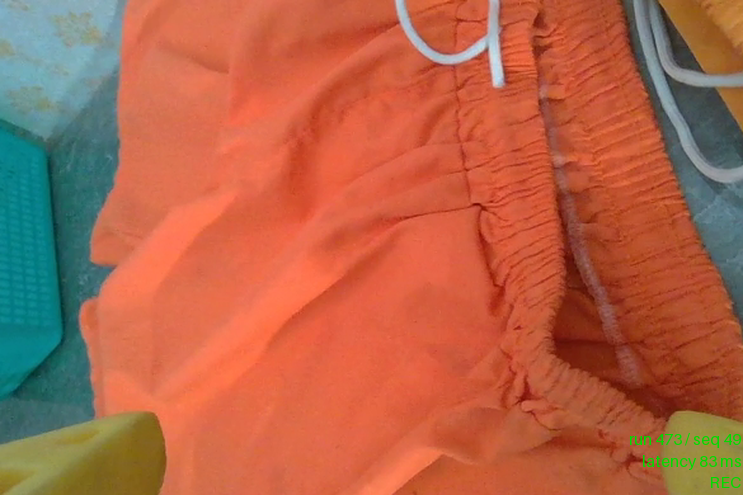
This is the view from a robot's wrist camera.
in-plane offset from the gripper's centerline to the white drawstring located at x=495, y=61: Right by 0.04 metres; up by 0.05 metres
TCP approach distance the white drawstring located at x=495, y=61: 0.19 metres
